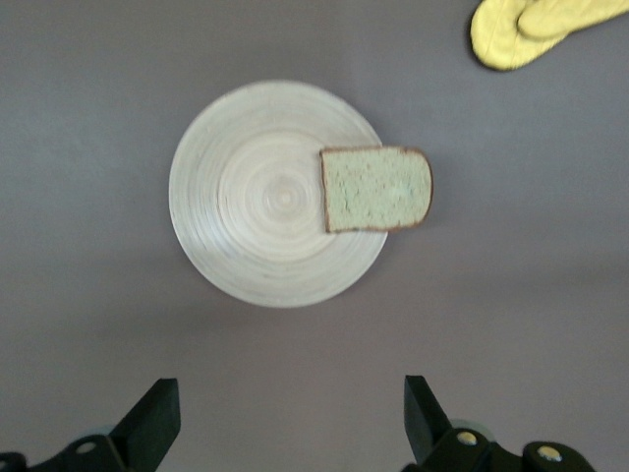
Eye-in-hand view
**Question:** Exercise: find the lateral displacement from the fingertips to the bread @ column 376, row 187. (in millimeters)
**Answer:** Approximately 86 mm right.

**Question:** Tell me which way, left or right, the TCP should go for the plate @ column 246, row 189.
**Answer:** Confirmed: left.

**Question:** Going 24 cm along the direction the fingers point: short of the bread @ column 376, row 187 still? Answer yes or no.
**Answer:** Yes.

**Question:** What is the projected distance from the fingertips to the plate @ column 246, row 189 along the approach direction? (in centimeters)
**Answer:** 38.1 cm in the pointing direction.

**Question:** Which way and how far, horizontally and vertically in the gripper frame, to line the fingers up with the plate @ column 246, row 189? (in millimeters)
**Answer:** Move the gripper 91 mm left and 101 mm up.

